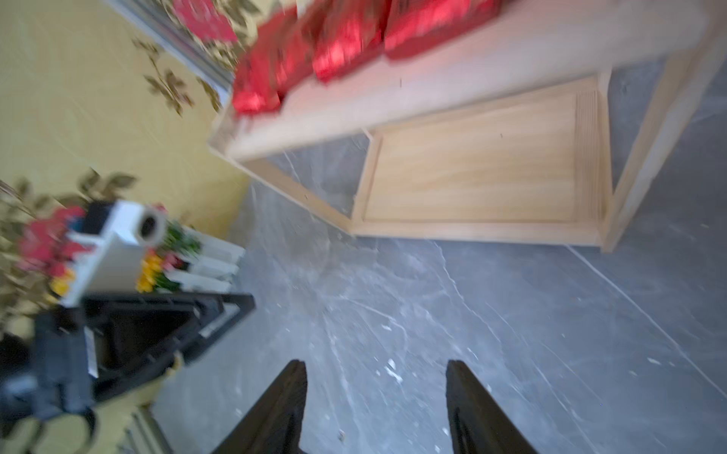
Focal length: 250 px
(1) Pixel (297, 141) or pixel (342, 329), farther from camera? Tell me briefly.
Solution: pixel (342, 329)
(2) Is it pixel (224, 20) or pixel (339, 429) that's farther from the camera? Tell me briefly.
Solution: Pixel (224, 20), I'd say.
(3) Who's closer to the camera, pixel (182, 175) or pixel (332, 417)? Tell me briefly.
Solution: That would be pixel (332, 417).
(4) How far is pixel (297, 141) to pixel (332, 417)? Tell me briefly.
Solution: approx 308 mm
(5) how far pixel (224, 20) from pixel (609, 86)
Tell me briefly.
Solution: Estimated: 646 mm.
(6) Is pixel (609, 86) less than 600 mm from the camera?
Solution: Yep.
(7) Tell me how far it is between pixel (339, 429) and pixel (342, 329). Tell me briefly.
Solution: About 107 mm.
